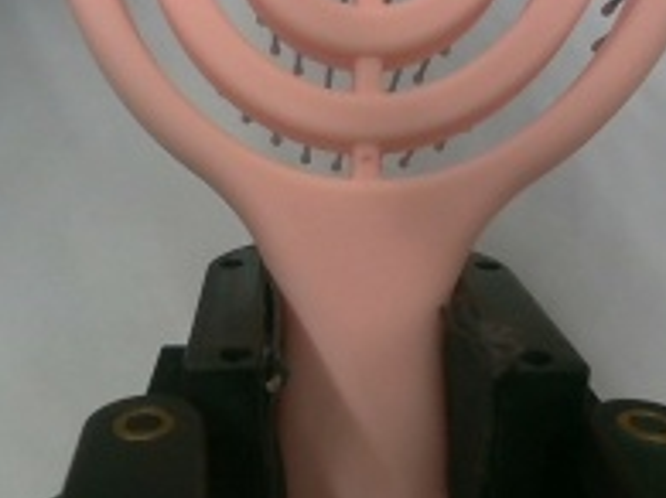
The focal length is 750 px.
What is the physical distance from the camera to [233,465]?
6.6 centimetres

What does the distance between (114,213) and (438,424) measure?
0.136m

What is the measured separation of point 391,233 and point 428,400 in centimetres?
1.8

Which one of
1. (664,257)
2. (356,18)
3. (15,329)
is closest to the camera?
(356,18)

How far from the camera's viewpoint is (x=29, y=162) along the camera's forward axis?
194mm

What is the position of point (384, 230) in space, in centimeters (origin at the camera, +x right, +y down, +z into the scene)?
(0.5, -0.2, 7.3)

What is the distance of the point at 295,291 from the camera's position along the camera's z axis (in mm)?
73

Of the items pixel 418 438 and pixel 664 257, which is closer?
pixel 418 438

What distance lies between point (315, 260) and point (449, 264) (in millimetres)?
13

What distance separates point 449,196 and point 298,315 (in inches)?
0.74

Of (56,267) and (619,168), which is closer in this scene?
(56,267)

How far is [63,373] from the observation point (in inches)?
6.83

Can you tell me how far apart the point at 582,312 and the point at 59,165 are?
141 millimetres

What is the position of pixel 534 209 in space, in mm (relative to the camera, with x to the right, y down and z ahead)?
(53, -10, 200)

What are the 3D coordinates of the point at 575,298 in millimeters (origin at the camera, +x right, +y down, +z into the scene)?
(61, 13, 192)

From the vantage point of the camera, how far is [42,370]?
0.173 m

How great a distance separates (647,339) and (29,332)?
6.00 inches

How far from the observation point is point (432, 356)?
76mm

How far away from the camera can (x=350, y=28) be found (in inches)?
2.70

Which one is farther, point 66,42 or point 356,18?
point 66,42

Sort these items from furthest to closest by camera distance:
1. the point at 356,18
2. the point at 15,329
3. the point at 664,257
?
the point at 664,257 > the point at 15,329 > the point at 356,18

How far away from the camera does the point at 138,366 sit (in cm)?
17.6

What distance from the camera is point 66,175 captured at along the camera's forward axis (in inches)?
7.62
